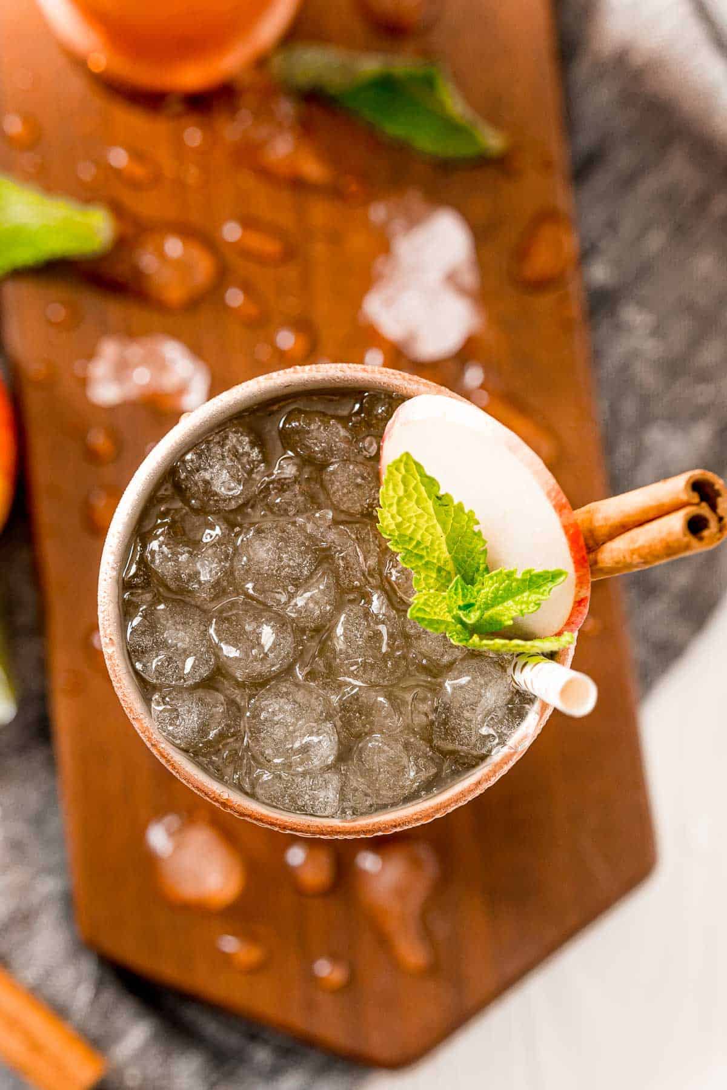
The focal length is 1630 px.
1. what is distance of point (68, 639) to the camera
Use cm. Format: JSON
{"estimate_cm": 38.3}
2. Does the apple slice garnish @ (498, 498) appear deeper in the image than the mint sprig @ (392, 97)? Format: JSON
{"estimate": false}
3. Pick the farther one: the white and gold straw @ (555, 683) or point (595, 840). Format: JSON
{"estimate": "point (595, 840)"}
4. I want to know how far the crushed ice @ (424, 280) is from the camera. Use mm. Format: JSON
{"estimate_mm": 394}
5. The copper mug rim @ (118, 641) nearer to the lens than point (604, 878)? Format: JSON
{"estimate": true}
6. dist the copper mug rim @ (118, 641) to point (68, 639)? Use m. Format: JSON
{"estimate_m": 0.092}
